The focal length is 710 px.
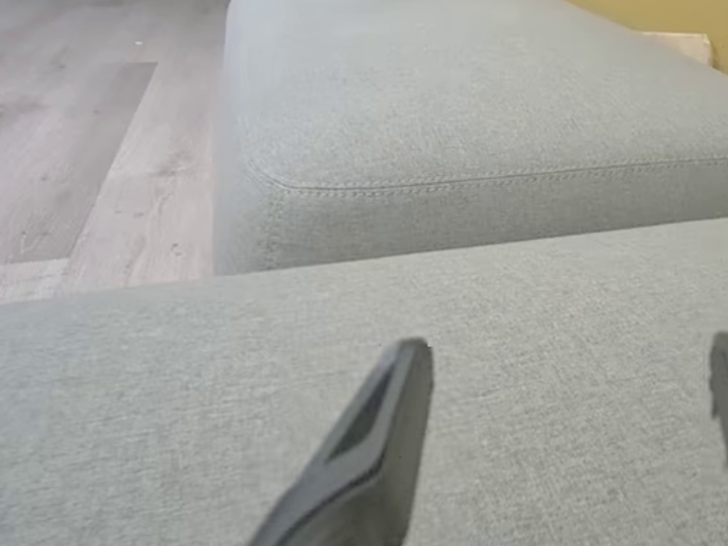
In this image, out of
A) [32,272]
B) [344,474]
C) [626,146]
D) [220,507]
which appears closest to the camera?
[344,474]

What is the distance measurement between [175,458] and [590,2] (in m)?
1.270

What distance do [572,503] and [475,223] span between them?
36.3 centimetres

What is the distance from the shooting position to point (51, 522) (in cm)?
20.4

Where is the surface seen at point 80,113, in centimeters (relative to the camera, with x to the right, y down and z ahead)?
(-63.3, -36.9, 187.3)

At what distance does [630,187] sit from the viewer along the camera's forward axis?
54.1 cm

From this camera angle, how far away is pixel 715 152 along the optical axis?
0.555 meters

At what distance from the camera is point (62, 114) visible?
6.087 feet

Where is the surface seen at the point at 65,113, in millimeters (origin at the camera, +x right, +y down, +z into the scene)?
(-664, -368, 1875)

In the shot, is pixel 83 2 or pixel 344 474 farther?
pixel 83 2

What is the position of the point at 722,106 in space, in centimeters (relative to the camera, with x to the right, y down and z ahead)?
(33.5, -16.2, 61.6)

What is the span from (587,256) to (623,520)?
169 millimetres

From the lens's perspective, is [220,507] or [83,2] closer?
[220,507]

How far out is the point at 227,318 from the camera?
0.968 feet

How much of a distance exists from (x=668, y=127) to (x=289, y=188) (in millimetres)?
316

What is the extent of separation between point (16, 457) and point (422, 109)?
1.431 feet

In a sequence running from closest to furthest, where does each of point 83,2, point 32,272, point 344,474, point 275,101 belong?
point 344,474 < point 275,101 < point 32,272 < point 83,2

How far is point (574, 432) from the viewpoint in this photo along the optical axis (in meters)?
0.205

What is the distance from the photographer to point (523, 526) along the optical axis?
6.98 inches

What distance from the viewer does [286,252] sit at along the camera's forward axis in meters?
0.532

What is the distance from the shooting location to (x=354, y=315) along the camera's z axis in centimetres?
28.6

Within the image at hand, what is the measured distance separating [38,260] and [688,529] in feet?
3.890

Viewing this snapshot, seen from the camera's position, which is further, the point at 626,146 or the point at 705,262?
the point at 626,146
